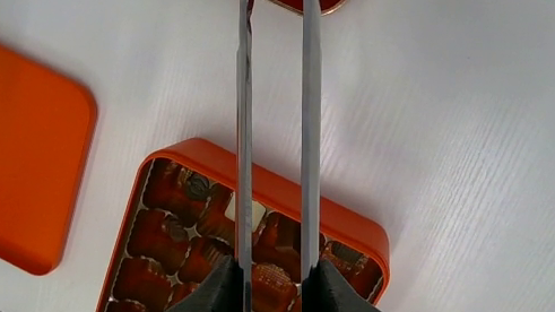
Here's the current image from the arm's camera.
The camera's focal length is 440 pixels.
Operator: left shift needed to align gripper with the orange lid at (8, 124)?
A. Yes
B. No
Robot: A
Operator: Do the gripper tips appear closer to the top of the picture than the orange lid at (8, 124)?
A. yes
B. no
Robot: B
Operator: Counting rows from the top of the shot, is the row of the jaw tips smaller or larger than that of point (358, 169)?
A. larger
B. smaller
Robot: A
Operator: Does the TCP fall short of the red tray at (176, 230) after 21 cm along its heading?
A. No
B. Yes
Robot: A
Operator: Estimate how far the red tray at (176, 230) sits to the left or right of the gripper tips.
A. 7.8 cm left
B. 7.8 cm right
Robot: A
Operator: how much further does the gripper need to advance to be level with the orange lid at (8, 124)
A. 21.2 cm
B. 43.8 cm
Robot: A
